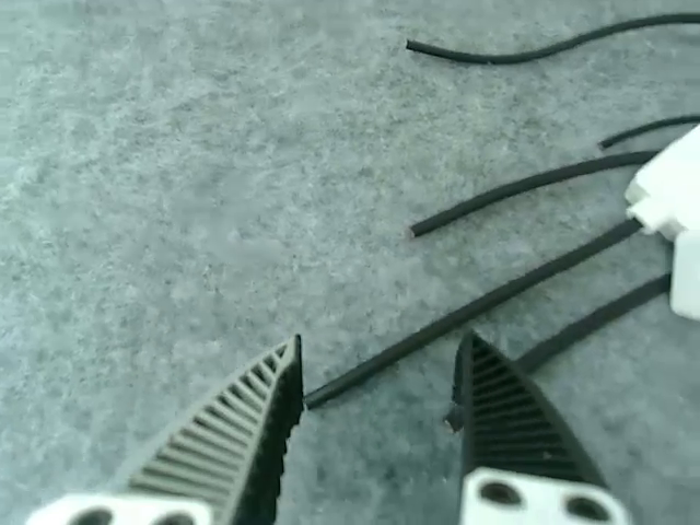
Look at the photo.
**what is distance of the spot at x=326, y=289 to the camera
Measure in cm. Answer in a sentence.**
The spot at x=326, y=289 lies at roughly 16.7 cm from the camera.

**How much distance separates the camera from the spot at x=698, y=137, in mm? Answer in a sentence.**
The spot at x=698, y=137 lies at roughly 175 mm from the camera.

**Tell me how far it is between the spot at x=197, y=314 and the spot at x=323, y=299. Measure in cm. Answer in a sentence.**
The estimated distance from the spot at x=323, y=299 to the spot at x=197, y=314 is 4.2 cm.

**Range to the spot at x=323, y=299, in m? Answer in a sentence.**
From where the picture was taken, the spot at x=323, y=299 is about 0.166 m away.

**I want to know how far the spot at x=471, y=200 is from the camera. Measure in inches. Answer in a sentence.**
The distance from the camera to the spot at x=471, y=200 is 6.8 in.

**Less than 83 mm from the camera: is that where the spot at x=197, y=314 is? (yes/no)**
No

